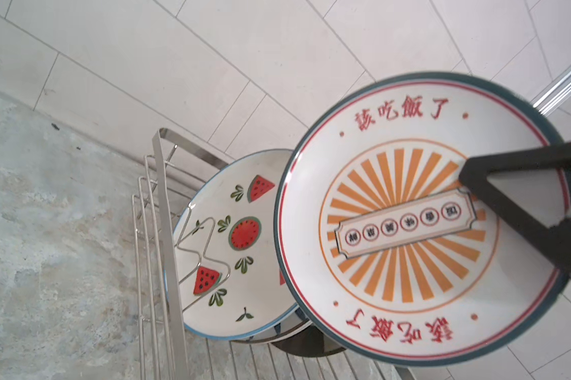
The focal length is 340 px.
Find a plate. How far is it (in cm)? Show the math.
Pixel: (410, 273)
Opposite edges: (413, 74), (426, 364)
Apparent span = sqrt((426 - 413)^2 + (364 - 74)^2) = 290 px
Actual span: about 18.0 cm
Depth = focal length * actual span / apparent span = 340 * 18.0 / 290 = 21.1 cm
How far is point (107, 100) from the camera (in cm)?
49.9
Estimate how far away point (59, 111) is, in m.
0.487
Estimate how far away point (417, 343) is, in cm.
20.8
